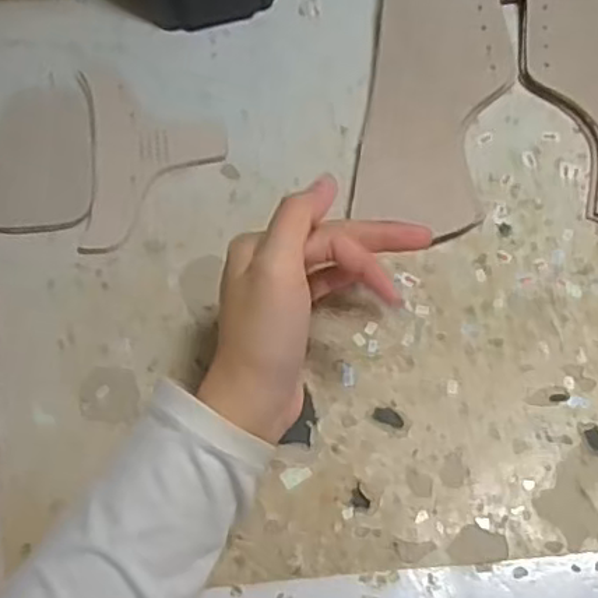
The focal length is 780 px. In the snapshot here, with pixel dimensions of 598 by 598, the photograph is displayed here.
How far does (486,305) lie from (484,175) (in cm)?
8.7

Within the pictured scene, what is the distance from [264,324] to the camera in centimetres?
32.3

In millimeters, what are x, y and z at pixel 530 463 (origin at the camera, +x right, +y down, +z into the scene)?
(120, 85, 387)

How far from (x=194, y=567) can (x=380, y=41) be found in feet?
1.119

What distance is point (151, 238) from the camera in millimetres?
470

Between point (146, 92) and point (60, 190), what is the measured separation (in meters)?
0.083

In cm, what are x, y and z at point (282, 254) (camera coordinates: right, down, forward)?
(-0.5, -1.7, 32.5)

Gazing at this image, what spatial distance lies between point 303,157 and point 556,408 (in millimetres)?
214

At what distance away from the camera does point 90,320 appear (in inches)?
17.77

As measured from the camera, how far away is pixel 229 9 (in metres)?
0.519

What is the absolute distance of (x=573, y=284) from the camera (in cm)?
42.9

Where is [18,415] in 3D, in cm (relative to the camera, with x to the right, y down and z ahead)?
(-14.2, 6.2, 42.9)

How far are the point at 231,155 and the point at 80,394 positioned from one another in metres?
0.167

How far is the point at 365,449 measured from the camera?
40.1 cm

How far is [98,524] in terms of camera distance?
1.074ft

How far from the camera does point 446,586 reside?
363 mm

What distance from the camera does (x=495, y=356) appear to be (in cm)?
41.6
